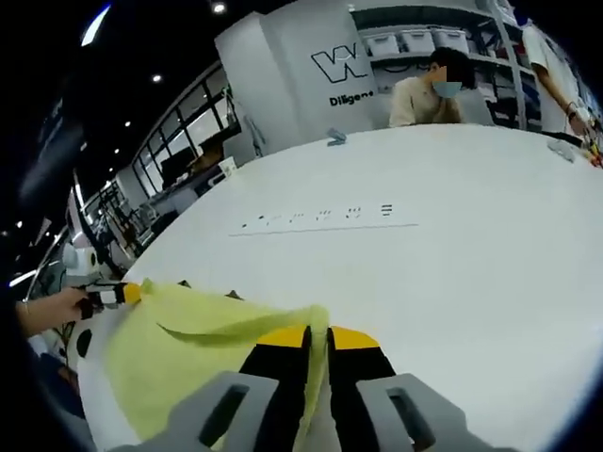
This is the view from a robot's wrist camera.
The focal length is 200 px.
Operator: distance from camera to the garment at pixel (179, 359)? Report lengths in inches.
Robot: It's about 5.4in away.
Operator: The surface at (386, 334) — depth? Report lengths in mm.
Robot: That's 122mm.
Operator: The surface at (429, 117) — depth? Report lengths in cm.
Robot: 74.2cm or so.
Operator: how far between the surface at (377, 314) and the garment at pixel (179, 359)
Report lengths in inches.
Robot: approx 7.5in
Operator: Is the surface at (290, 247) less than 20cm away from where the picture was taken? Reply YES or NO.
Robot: NO
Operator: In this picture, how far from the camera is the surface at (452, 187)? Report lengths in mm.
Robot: Looks like 229mm.
